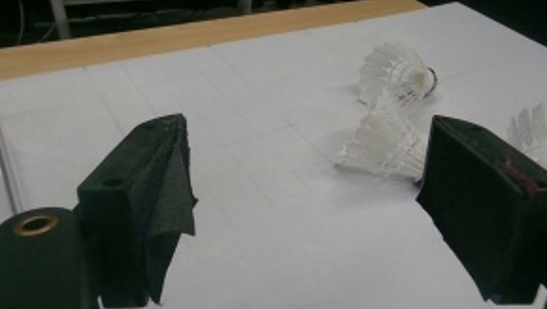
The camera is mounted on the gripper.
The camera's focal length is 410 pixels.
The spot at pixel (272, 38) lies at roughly 0.451 metres from the camera.
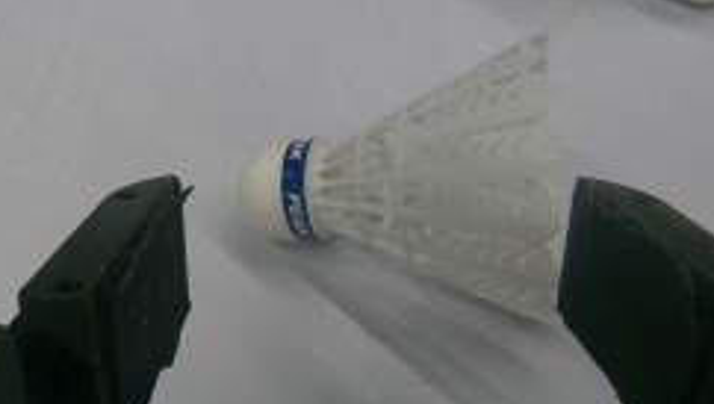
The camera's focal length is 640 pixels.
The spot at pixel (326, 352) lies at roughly 0.156 metres from the camera.
